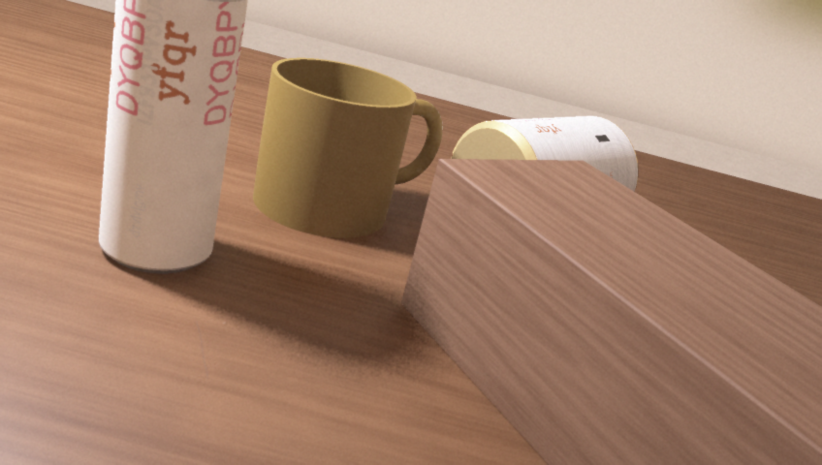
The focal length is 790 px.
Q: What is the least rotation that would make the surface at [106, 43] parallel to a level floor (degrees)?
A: 0
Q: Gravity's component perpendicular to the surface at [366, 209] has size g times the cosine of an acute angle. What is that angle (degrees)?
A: 89
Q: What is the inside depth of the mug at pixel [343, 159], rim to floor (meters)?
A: 0.075
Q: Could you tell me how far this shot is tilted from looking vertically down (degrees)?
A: 66
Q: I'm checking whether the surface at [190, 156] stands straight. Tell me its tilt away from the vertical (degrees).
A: 0
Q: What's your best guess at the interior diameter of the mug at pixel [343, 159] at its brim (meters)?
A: 0.077
